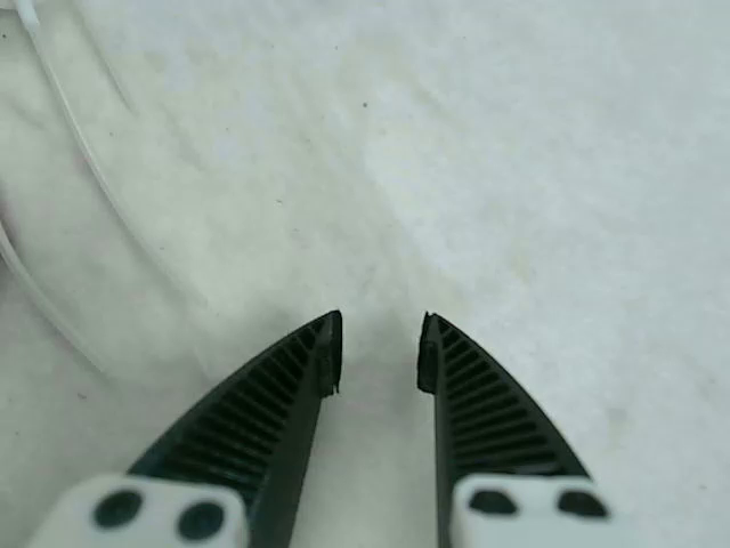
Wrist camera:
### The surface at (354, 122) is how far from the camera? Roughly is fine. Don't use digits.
Six inches.

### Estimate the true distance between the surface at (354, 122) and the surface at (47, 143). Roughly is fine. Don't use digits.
Four inches.

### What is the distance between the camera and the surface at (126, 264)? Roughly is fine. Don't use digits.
Six inches.

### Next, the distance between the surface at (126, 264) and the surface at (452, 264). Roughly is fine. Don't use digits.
Four inches.

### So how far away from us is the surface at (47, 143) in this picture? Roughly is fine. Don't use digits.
Six inches.

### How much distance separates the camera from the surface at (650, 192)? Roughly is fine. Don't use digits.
Six inches.

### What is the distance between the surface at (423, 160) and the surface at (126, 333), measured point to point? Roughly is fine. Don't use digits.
Four inches.

